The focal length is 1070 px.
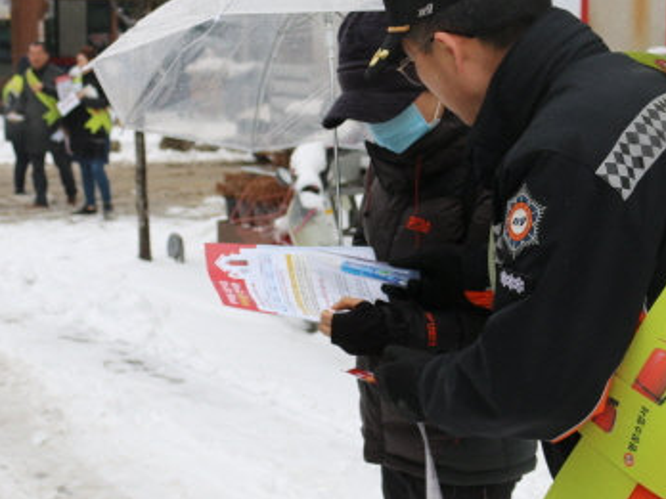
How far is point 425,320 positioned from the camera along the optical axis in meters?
2.53

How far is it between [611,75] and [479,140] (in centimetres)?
28

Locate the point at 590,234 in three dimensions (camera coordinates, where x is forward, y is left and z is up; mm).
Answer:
(1671, -402, 24)

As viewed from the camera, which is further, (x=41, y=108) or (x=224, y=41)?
(x=41, y=108)

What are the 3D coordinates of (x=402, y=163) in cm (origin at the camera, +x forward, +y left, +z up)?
(286, -19, 23)

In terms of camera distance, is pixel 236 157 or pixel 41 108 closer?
pixel 41 108

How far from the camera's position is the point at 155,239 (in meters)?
11.0

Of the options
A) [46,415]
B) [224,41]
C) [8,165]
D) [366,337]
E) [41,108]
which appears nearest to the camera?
[366,337]

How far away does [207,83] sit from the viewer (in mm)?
4594

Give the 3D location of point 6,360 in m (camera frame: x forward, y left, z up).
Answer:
(7.11, 2.15, -0.73)

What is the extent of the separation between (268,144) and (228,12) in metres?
0.82

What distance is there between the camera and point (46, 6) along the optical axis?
78.9 feet

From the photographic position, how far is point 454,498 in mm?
2789

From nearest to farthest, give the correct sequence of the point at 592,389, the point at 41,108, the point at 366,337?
the point at 592,389
the point at 366,337
the point at 41,108

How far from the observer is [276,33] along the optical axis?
4.58 m

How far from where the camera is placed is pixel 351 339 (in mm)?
2407

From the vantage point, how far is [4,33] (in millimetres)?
27080

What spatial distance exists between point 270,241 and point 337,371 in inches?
60.9

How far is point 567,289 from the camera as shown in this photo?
1.68 m

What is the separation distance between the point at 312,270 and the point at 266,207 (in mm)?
6209

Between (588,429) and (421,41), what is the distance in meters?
0.77

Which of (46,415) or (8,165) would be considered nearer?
(46,415)

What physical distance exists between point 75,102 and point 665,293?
11.4 meters
